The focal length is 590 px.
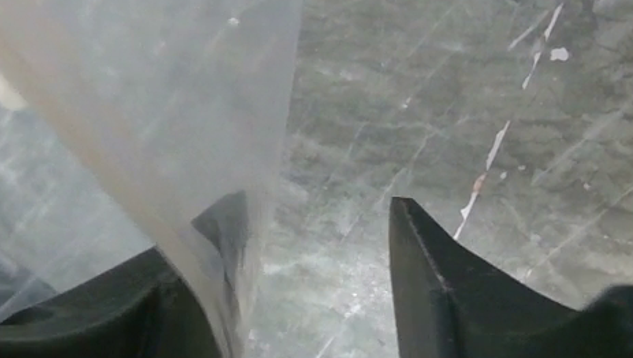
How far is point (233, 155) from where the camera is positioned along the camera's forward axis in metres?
0.336

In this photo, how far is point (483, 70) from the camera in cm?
27.6

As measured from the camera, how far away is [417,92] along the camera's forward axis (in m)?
0.290

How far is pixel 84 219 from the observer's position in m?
0.388

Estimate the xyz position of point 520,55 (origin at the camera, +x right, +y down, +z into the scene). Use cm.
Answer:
(9.5, -5.7, 26.8)

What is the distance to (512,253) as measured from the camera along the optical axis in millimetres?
274

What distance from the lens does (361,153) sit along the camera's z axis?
305 mm

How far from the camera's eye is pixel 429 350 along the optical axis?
9.1 centimetres

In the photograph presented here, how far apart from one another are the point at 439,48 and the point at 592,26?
0.070 m

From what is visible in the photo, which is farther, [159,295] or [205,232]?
[205,232]

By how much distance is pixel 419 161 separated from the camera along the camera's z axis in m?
0.292

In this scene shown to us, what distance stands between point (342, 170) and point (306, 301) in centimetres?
7.3

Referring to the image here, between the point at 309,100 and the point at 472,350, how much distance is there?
258 mm

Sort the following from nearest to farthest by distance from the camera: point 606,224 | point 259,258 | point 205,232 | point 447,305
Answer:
point 447,305
point 205,232
point 606,224
point 259,258

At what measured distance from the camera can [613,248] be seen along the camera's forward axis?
25.5cm

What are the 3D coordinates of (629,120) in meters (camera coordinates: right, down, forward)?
(0.136, -0.025, 0.249)

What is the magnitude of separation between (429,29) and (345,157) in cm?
7.8

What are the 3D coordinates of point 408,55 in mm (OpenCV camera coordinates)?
(46, -62, 291)

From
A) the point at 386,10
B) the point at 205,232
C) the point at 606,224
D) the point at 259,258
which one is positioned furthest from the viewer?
the point at 259,258

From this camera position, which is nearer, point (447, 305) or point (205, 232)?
point (447, 305)

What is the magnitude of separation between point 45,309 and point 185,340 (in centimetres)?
2.4

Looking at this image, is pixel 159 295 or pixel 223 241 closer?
pixel 159 295

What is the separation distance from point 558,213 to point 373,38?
0.123 meters
